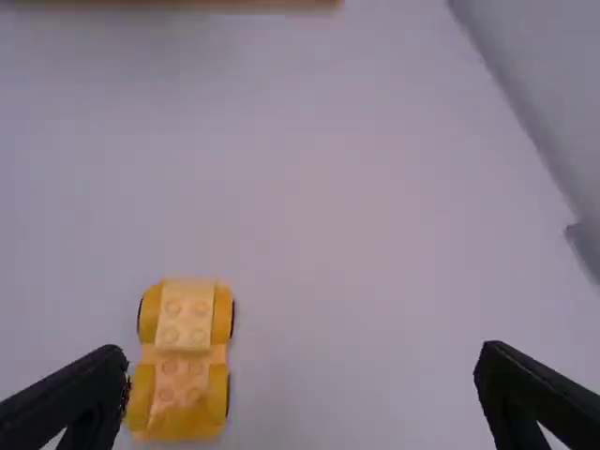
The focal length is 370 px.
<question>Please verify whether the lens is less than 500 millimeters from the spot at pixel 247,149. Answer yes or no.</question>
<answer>yes</answer>
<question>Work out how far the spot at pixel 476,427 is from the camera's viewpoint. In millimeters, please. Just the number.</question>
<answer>272</answer>
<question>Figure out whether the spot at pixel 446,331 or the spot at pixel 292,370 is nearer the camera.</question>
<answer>spot at pixel 292,370</answer>
